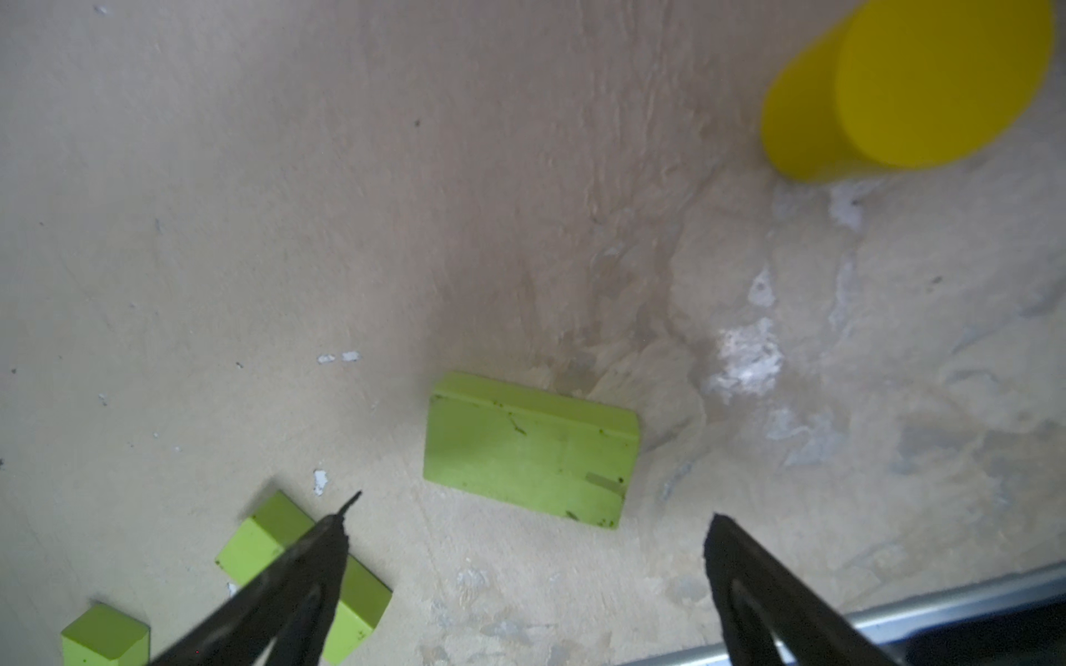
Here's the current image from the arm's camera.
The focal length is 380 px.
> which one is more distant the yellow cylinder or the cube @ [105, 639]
The cube.
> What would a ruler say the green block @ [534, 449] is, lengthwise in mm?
Somewhere around 59 mm.
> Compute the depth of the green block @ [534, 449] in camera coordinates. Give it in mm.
It's 105 mm away.
